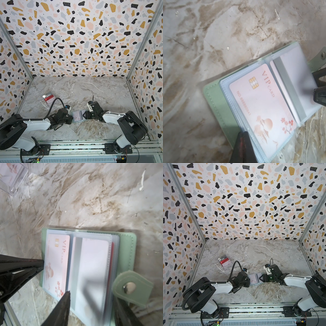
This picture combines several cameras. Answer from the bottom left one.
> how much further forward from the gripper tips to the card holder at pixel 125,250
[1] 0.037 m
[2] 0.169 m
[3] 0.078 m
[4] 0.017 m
4
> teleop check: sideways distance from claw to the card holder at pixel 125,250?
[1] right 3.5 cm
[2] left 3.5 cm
1
